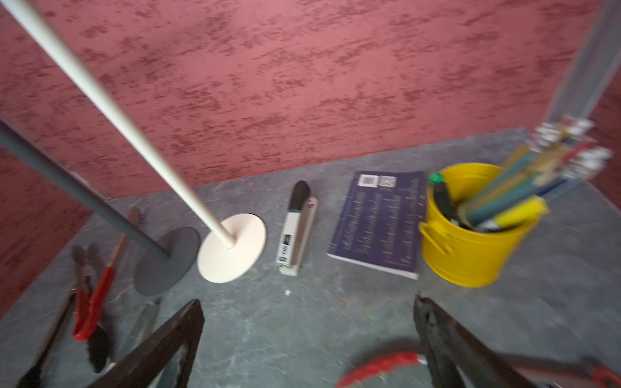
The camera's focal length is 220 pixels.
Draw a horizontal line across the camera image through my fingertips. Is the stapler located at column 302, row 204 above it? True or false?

True.

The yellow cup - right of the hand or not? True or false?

true

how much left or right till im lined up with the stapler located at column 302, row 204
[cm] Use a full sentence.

To line the gripper up with the stapler, it needs to move 0.9 centimeters left.

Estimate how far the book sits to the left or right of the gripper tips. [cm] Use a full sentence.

The arm's lateral step to align the jaws with the book is 10.8 centimeters right.

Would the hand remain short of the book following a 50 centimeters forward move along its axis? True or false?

false

